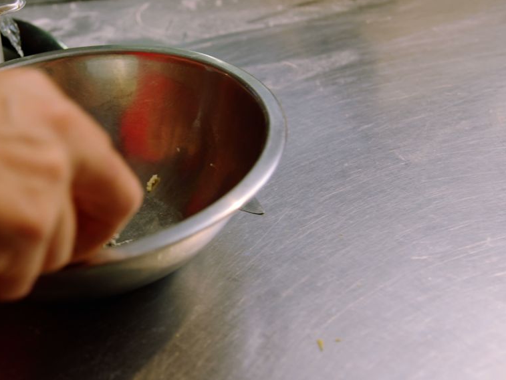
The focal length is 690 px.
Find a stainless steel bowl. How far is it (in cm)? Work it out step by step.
Position in the image: (172, 145)
Edges: (140, 286), (187, 52)
Span in pixels = sqrt((187 - 140)^2 + (286 - 52)^2) = 239 px
Actual span ≈ 15.0 cm
Depth = focal length * actual span / span in pixels = 690 * 15.0 / 239 = 43.3 cm
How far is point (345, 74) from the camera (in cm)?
57.8
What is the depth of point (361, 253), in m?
0.38
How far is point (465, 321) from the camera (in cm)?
34.1
